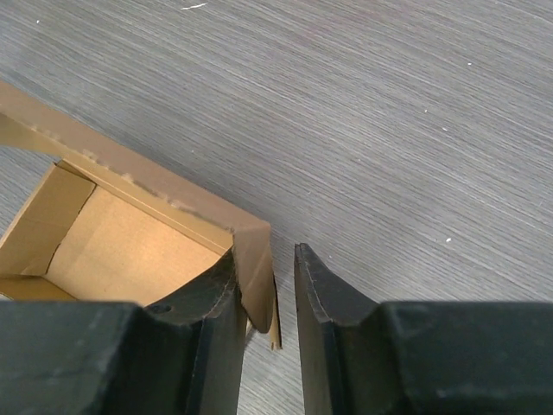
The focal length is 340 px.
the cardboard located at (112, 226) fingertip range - 19.0 cm
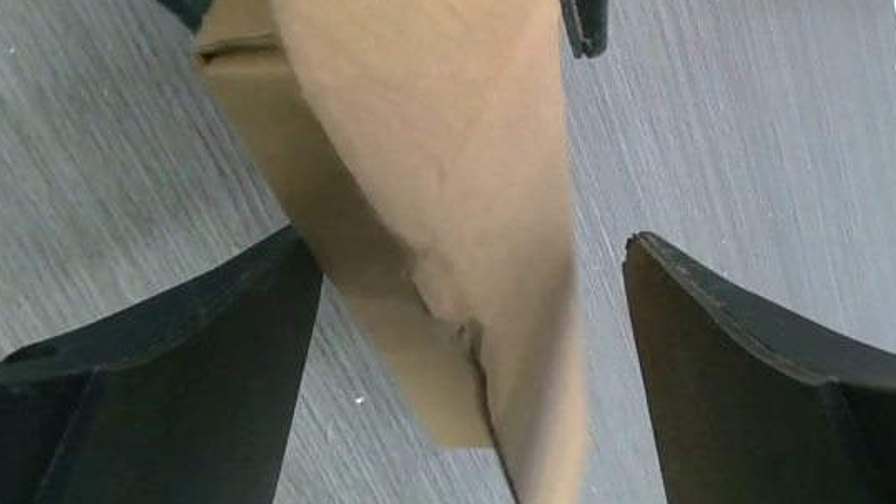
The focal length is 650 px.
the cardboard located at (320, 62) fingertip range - 7.7 cm
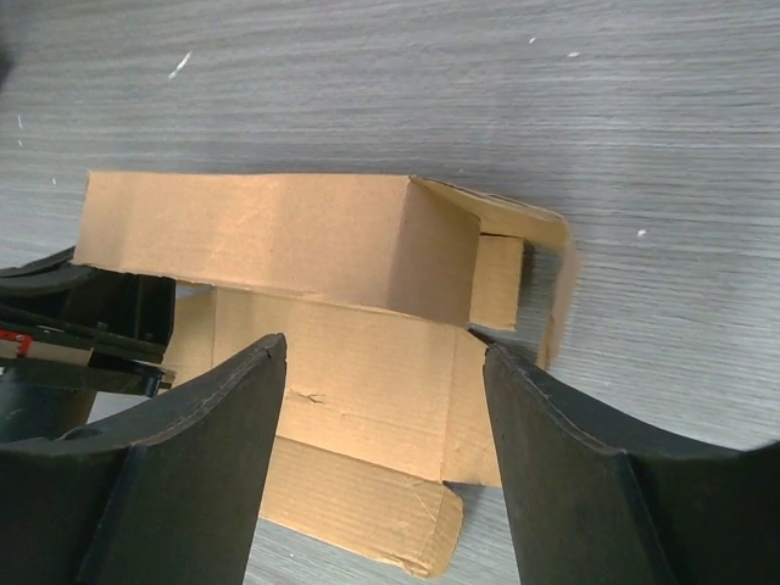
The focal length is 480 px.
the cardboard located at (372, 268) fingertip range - 3.1 cm
